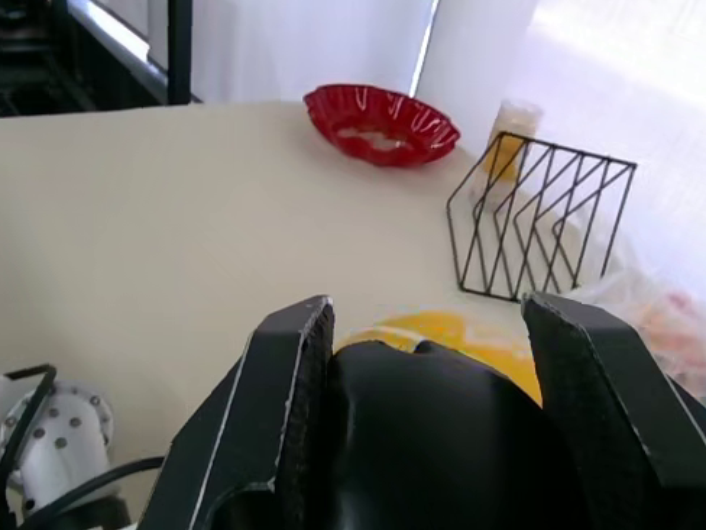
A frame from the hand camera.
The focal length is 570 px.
Question: From where the camera sits, does point (582,442) lie nearer than point (692,126)? Reply YES or NO.
Answer: YES

Question: Tell me the distance from the viewpoint to point (440,152). Measure in cm.
Answer: ~82cm

Question: Estimate how far from the lens point (554,355) is. Measure in cm.
Answer: ~8cm

Question: What is the distance between the camera and point (259,364) in cm?
Answer: ~7cm

Question: ok so point (553,251) and point (67,516), which one is further away from the camera in this shot
Answer: Point (553,251)

